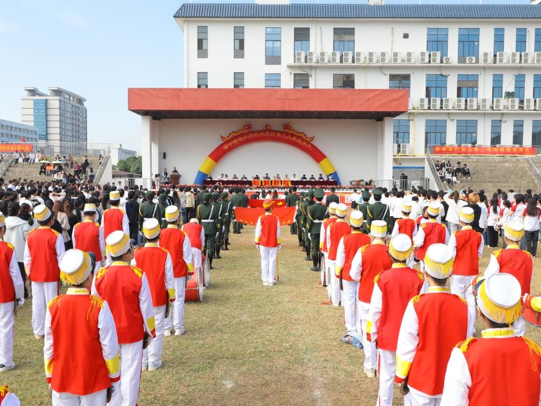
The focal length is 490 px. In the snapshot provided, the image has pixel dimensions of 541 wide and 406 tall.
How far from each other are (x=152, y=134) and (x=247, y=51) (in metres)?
11.9

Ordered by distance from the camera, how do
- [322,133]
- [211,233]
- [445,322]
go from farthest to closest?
[322,133] → [211,233] → [445,322]

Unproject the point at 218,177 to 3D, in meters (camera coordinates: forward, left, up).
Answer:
(26.67, 2.86, 1.40)

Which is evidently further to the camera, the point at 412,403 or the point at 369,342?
the point at 369,342

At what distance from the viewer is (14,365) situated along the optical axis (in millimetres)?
5820

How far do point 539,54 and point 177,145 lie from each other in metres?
25.2

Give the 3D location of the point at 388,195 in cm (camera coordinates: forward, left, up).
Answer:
(1451, -350, 21)

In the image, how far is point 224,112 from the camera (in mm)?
23604

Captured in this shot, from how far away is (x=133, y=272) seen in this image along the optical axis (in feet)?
14.7

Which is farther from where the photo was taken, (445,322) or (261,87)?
(261,87)

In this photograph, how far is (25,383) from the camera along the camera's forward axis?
539 centimetres

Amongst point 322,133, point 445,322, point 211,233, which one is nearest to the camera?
point 445,322

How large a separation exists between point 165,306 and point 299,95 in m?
18.1

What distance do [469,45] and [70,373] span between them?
36.1 metres

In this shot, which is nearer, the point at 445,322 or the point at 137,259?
the point at 445,322

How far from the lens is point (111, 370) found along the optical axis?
3.59 m

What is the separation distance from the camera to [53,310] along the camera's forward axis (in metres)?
3.55

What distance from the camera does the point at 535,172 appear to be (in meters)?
26.8

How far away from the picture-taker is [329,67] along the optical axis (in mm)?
33679

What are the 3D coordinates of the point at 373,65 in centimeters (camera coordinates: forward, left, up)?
(3345, -706, 943)

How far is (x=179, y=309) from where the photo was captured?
710cm

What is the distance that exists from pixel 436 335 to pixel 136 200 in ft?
35.4

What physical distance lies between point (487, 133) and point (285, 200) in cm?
2296
